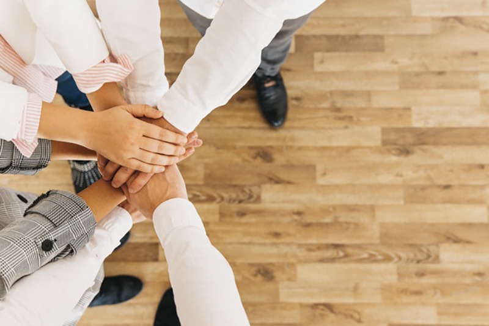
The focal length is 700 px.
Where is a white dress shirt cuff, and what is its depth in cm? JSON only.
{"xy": [175, 218], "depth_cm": 157.9}
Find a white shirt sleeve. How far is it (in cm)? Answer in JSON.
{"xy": [197, 269], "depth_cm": 145.0}
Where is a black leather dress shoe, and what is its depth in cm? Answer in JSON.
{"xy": [272, 98], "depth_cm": 226.3}
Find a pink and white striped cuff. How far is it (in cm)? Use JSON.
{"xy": [29, 126], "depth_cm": 150.5}
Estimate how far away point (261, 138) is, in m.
2.299
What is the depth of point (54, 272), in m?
1.479
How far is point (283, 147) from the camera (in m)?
2.294
